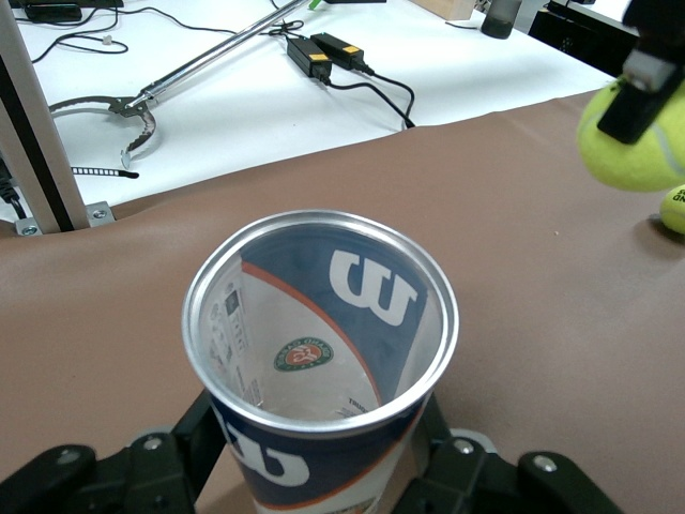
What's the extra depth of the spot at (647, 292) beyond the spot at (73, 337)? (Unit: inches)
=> approximately 5.9 in
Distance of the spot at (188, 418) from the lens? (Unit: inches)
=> approximately 5.0 in
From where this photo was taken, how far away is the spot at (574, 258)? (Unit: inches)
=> approximately 19.3 in
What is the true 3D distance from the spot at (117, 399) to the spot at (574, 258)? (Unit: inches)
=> approximately 19.2 in
